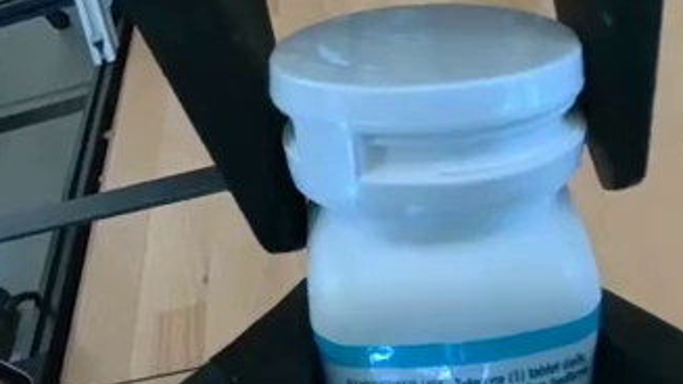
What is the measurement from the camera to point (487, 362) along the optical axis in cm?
7.5

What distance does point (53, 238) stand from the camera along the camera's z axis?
489 mm

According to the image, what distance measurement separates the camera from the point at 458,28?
8.7cm

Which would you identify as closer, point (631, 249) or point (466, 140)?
point (466, 140)

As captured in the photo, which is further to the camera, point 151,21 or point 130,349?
point 130,349

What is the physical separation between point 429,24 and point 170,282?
378mm

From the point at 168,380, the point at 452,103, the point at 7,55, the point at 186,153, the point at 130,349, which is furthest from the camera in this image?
the point at 7,55

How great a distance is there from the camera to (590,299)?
7.9 cm

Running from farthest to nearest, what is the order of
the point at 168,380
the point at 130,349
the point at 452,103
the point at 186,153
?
the point at 186,153, the point at 130,349, the point at 168,380, the point at 452,103

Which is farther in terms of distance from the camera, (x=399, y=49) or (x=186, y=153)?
(x=186, y=153)

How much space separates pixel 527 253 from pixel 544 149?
1.2 cm

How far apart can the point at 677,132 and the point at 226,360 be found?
37.7 centimetres

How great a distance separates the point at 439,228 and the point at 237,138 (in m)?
0.030

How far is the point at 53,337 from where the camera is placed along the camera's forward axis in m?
0.436

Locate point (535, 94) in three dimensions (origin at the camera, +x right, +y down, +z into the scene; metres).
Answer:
(0.021, -0.010, 0.070)

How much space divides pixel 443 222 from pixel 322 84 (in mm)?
20

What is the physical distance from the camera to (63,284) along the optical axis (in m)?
0.460

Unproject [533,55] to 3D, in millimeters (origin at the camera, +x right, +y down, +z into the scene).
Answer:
(22, -15, 74)

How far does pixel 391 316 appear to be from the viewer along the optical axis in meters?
0.076

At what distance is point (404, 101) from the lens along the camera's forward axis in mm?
70

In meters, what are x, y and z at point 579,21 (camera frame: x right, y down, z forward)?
(0.030, -0.021, 0.081)

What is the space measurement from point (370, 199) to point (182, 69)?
0.030m

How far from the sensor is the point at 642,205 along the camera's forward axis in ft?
1.188
